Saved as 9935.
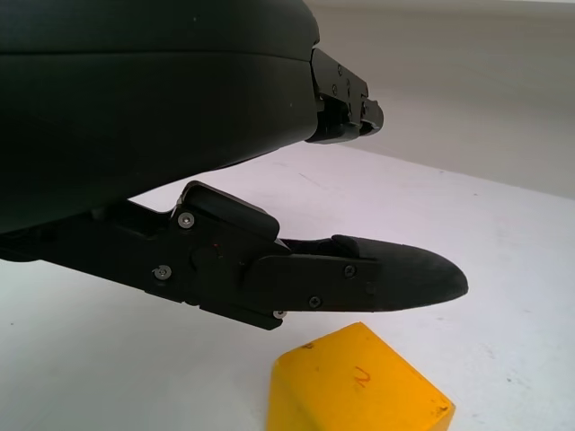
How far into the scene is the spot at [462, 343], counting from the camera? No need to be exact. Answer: Around 21 centimetres
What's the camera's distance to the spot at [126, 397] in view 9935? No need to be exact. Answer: Around 16 centimetres
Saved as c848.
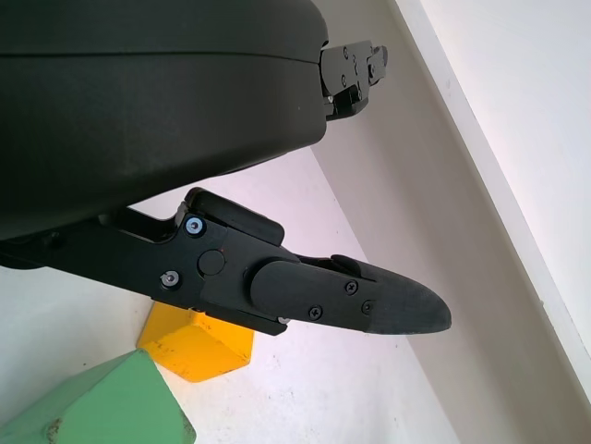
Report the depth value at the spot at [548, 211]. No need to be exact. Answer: Around 52 centimetres
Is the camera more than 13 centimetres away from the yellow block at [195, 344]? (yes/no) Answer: Yes
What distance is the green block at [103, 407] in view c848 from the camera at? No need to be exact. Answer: Around 12 centimetres
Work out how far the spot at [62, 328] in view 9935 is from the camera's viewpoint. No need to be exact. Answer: Around 20 centimetres
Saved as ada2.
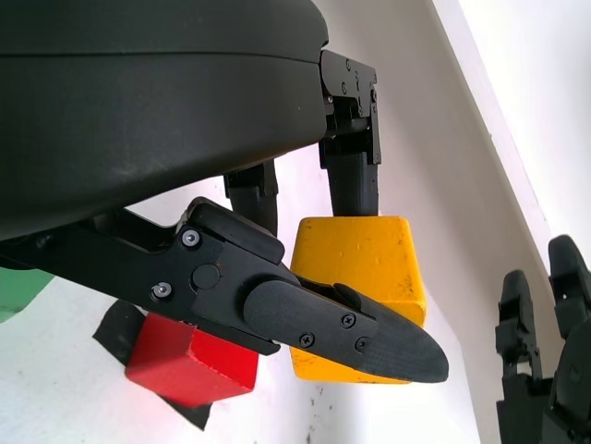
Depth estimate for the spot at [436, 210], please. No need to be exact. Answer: Around 69 centimetres
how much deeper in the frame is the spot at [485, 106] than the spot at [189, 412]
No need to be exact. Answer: Around 27 centimetres
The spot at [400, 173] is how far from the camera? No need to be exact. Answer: Around 66 centimetres
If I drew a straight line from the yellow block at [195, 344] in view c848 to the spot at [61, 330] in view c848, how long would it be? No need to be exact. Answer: Around 6 centimetres
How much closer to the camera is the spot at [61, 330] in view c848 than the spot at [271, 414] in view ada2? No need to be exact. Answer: 8 centimetres
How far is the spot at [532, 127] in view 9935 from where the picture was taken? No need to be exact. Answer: Around 44 centimetres
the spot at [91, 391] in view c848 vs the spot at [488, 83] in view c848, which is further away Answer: The spot at [488, 83] in view c848
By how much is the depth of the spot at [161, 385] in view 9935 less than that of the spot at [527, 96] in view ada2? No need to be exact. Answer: 36 centimetres
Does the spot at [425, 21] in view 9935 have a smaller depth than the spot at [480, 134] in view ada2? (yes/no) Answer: Yes
